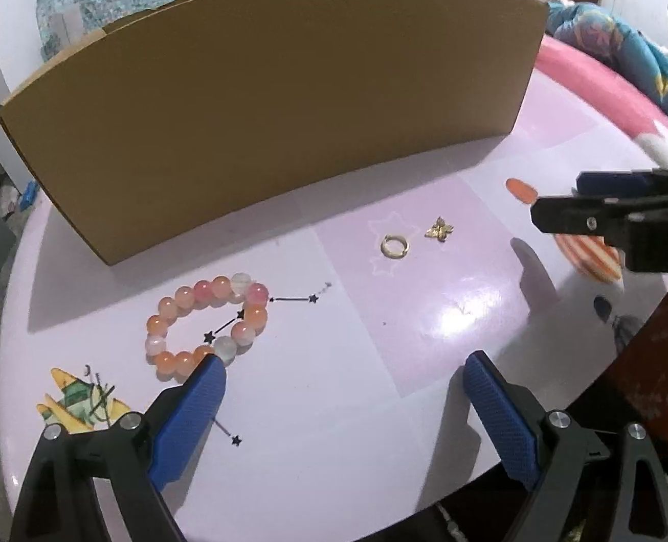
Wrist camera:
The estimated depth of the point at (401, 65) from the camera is 4.9 inches.
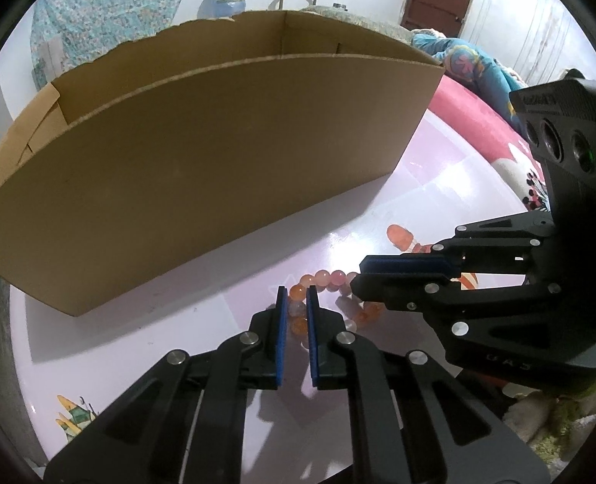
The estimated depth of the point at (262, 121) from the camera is 3.3 inches.
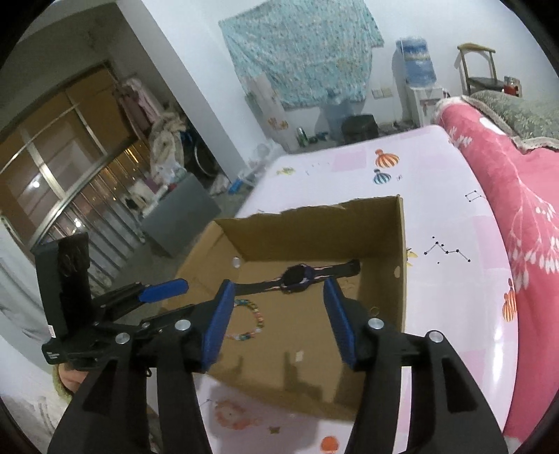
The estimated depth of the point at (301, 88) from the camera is 62.0 inches.
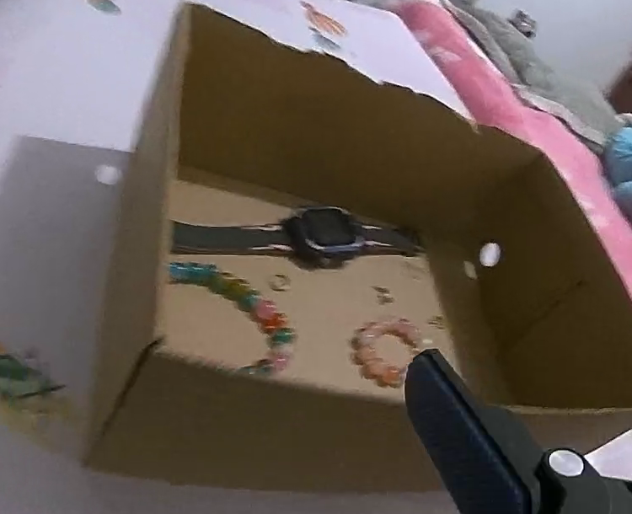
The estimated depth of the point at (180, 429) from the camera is 6.2 inches.
